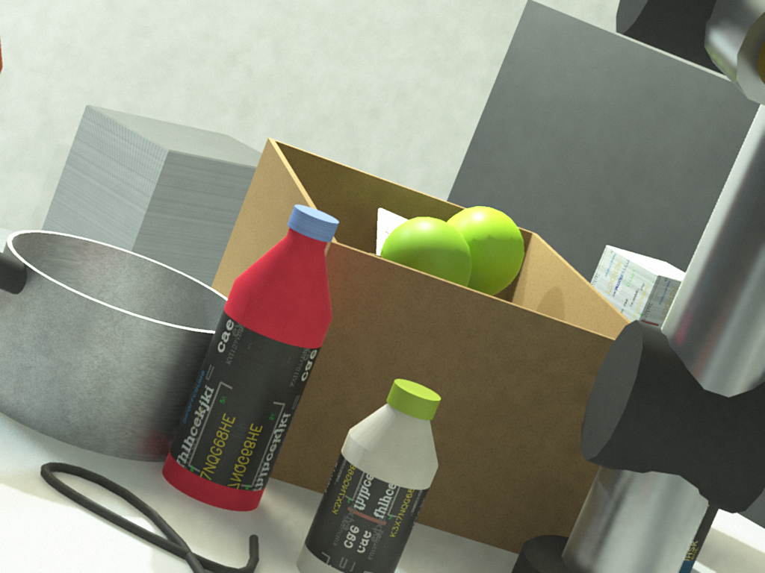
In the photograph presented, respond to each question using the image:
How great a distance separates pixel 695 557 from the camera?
1.41 meters

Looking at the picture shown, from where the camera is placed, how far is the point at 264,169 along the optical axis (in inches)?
60.66

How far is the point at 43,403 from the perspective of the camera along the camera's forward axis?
1.16m

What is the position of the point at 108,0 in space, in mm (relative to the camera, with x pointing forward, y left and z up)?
(4522, 680, 712)

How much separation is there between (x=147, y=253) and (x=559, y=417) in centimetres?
275.5

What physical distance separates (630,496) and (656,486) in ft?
0.06

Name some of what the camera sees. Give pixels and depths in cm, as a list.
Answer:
- bottle (255, 370): 113.6 cm

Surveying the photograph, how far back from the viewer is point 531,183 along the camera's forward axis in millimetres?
1831

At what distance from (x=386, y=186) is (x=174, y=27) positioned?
3.12 metres

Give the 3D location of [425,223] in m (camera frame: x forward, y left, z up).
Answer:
(1.449, -0.034, 0.050)

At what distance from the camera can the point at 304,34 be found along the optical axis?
4798 millimetres

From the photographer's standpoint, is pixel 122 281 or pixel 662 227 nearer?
pixel 122 281

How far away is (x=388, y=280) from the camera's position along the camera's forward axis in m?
1.23

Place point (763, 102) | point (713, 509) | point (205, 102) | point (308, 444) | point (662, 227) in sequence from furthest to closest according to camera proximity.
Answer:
point (205, 102) → point (662, 227) → point (713, 509) → point (308, 444) → point (763, 102)

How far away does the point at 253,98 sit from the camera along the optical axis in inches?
188.81

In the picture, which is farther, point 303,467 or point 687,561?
point 687,561

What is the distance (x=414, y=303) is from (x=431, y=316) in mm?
16

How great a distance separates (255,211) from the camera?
1517mm
